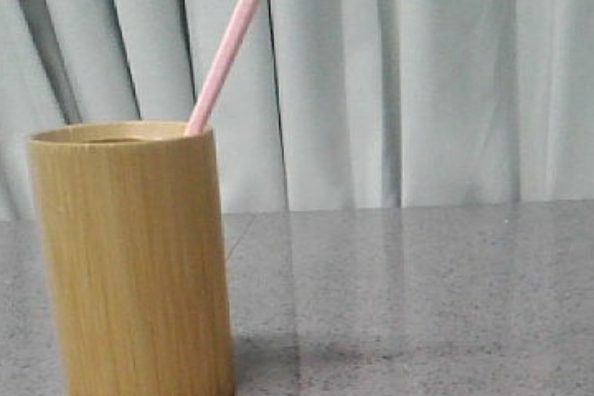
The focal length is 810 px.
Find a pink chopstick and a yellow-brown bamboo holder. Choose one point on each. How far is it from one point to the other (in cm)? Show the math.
Pink chopstick: at (233, 33), depth ≈ 34.4 cm
Yellow-brown bamboo holder: at (137, 276), depth ≈ 34.6 cm
Difference in the image plane ≈ 11.0 cm
Depth difference = 34.6 − 34.4 = 0.2 cm
Distance = √(difference in the image plane² + depth difference²) = √(11.0² + 0.2²) = 11.0 cm
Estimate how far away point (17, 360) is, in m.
0.462
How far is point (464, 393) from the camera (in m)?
0.392
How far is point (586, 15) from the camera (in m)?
0.702
